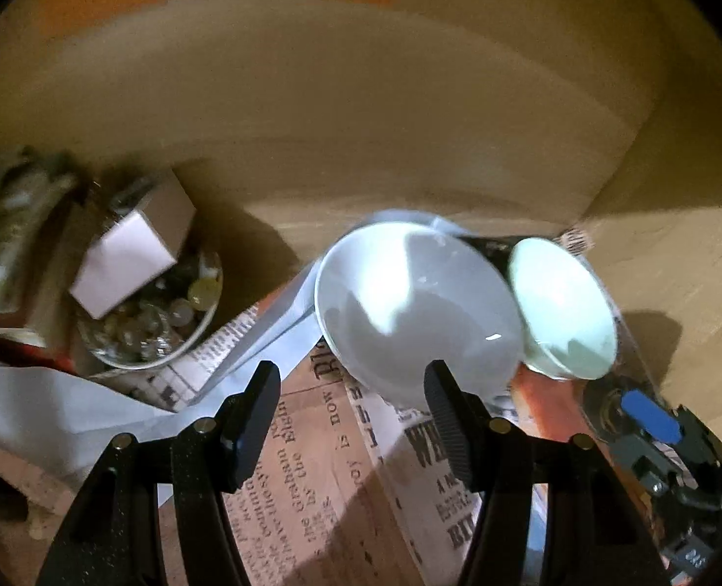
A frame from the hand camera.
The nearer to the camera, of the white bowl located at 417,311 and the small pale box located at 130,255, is the small pale box.
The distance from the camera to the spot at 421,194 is 9.3 inches.
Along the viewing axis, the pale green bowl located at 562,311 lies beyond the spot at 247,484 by 4.9 inches.
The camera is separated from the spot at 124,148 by 5.0 inches.
